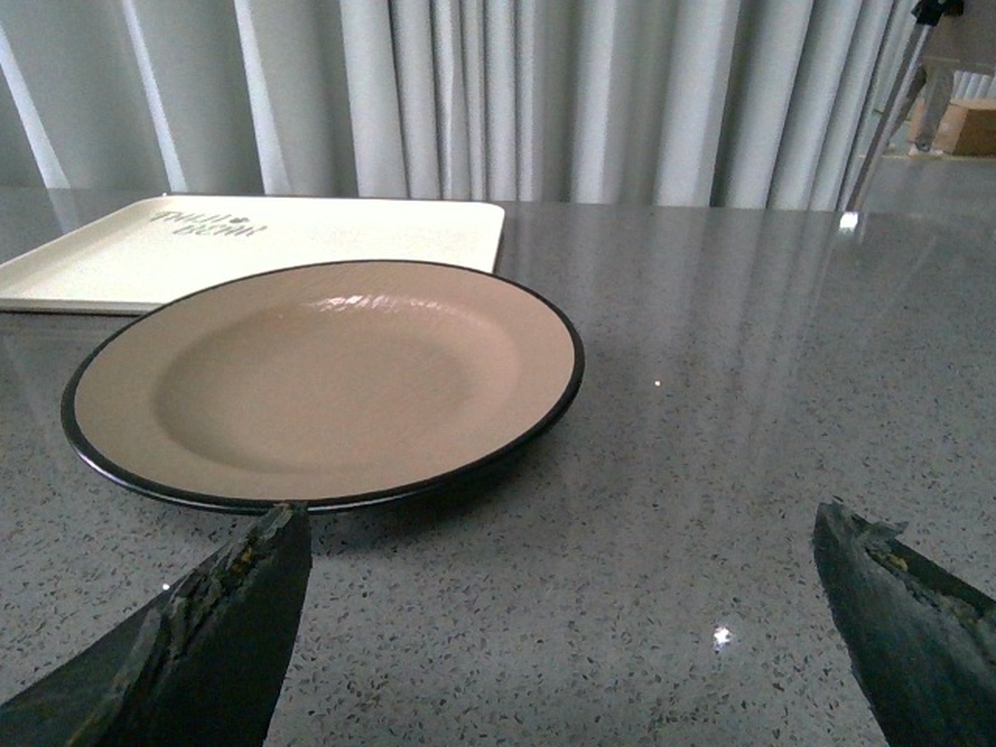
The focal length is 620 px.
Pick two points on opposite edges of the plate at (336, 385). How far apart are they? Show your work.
Actual size ≈ 20.9 cm
Edge pixels: (65, 430), (581, 344)
Apparent size = √((581 − 65)² + (430 − 344)²) = 523 px
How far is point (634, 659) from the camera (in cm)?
20.1
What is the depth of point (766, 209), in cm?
67.2
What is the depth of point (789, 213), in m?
0.653
